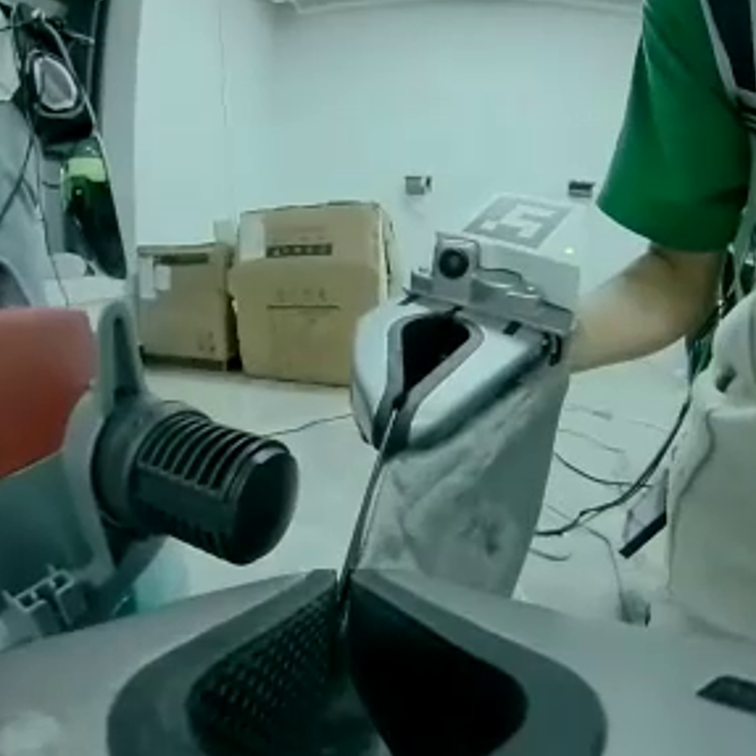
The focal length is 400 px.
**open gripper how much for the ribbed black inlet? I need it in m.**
About 0.047 m

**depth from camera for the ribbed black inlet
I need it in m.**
About 0.135 m

